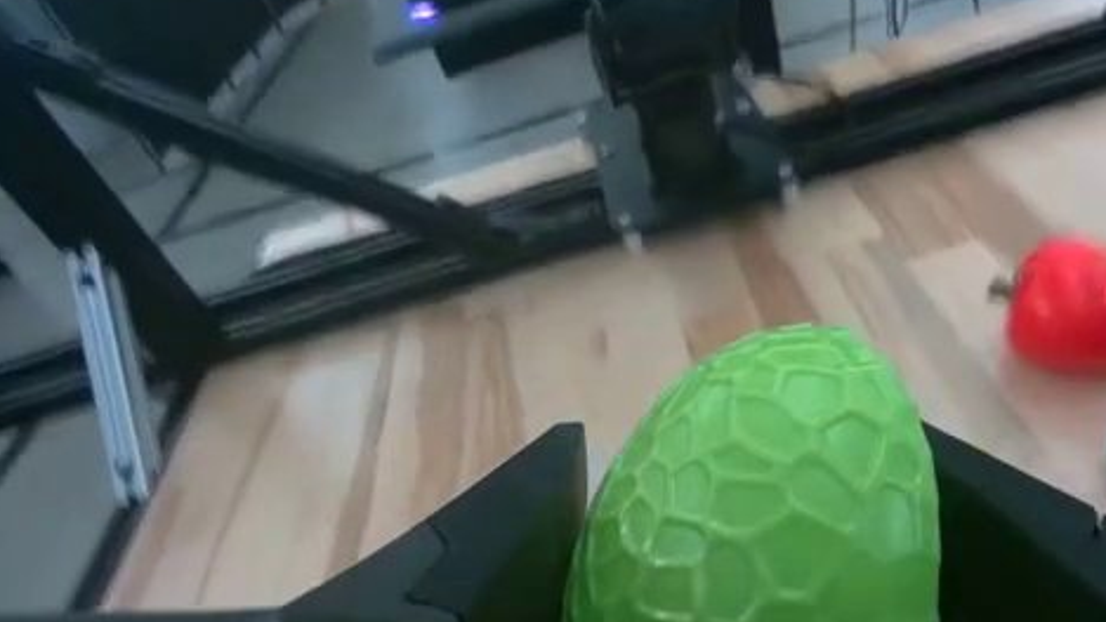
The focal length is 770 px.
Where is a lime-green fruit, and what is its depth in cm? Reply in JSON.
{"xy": [751, 594], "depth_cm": 7.1}
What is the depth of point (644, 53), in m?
0.435
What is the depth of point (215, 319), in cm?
51.8
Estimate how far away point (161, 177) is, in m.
3.202
